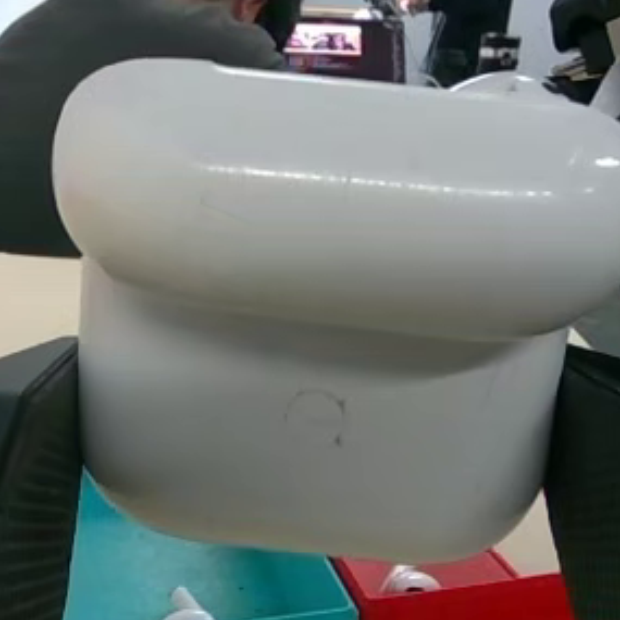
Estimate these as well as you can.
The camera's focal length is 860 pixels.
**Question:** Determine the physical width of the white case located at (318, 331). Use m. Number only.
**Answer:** 0.049

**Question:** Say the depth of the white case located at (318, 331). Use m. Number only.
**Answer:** 0.082

